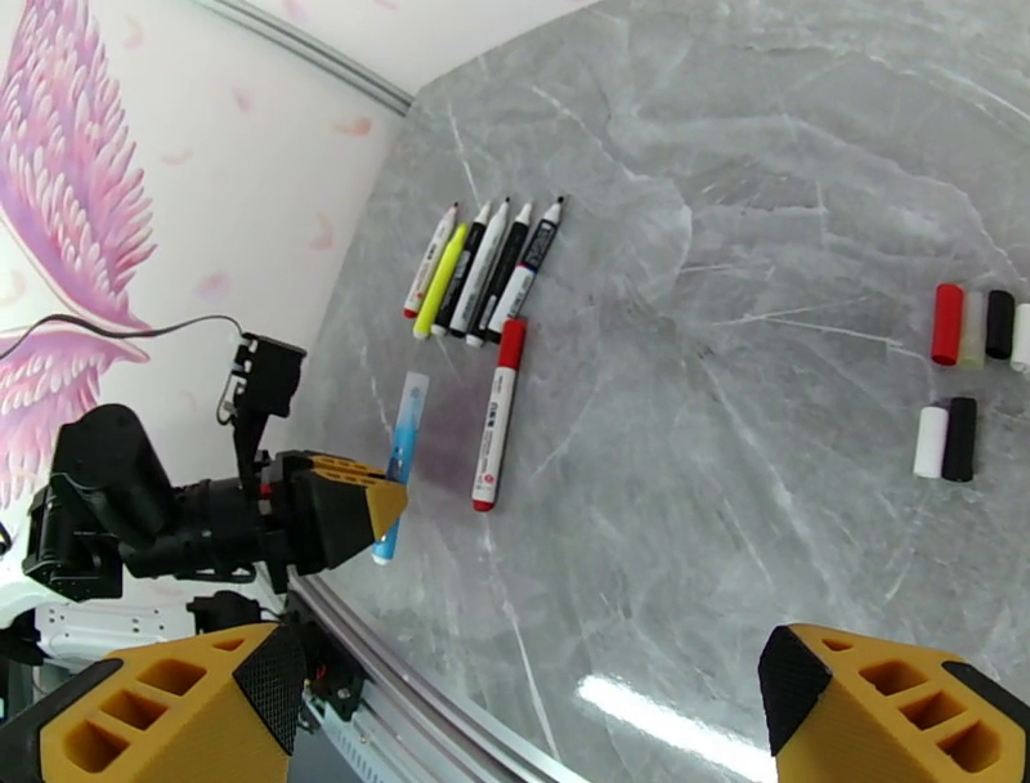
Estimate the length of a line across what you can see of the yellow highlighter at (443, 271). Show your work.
Real span: about 12.0 cm
Edge pixels: (418, 337), (462, 223)
Apparent span = sqrt((462 - 418)^2 + (337 - 223)^2) = 122 px
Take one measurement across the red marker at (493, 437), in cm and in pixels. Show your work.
Real span: about 14.4 cm
Edge pixels: (481, 510), (515, 320)
Apparent span = sqrt((515 - 481)^2 + (510 - 320)^2) = 193 px
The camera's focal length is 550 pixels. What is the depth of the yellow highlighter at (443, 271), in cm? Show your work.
Distance from the camera = focal length * real span / apparent span = 550 * 12.0 / 122 = 54.1 cm
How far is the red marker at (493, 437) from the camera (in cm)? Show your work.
Distance from the camera = focal length * real span / apparent span = 550 * 14.4 / 193 = 41.0 cm
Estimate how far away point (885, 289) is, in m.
0.24
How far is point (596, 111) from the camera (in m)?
0.44
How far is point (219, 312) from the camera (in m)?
0.68
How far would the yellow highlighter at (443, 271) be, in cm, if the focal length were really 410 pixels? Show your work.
Distance from the camera = focal length * real span / apparent span = 410 * 12.0 / 122 = 40.3 cm
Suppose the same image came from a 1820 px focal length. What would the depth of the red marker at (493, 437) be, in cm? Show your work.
Distance from the camera = focal length * real span / apparent span = 1820 * 14.4 / 193 = 135.8 cm
